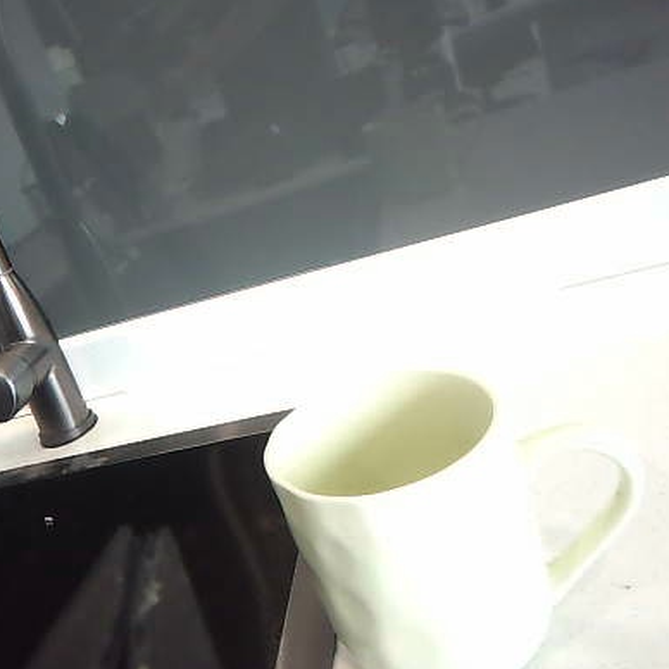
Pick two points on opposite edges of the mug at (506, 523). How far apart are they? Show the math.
True size ≈ 11.5 cm
Endpoints: (288, 523), (625, 523)
Size in pixels = 625 - 288 = 337 px
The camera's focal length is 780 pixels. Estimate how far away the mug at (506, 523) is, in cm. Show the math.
Depth = focal length × true size / size in pixels = 780 × 11.5 / 337 = 26.6 cm
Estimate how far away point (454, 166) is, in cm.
57.6
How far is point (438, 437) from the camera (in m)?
0.31
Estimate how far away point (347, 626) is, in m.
0.29
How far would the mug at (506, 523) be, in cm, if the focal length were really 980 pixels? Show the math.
Depth = focal length × true size / size in pixels = 980 × 11.5 / 337 = 33.4 cm
